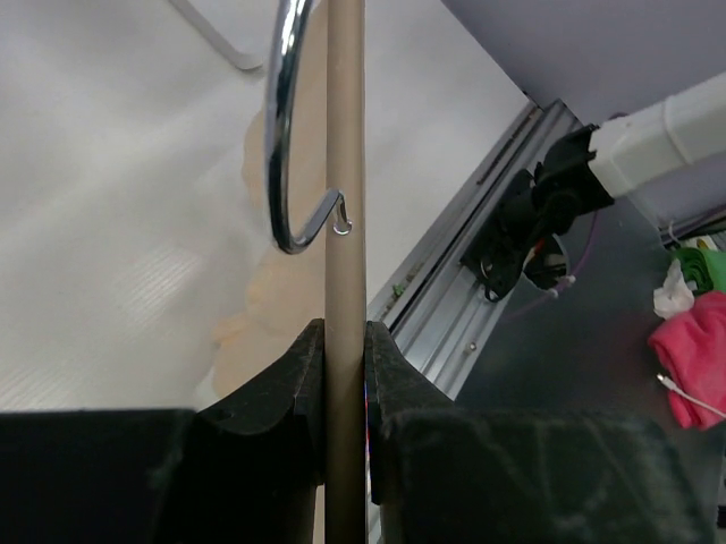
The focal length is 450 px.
quick check: pixel <214, 126> or pixel <8, 241> closer to cam?
(a) pixel <214, 126> (b) pixel <8, 241>
b
camera to pixel <381, 20> distance pls
(a) 22.9 inches (b) 13.9 inches (c) 37.8 inches (d) 62.4 inches
a
Between pixel <17, 460> and pixel <649, 339>, which is further from where the shot was taken?
(a) pixel <649, 339> (b) pixel <17, 460>
a
Estimate depth: pixel <133, 209>.
(a) 14.3 inches (b) 6.4 inches (c) 9.6 inches (d) 21.4 inches
a
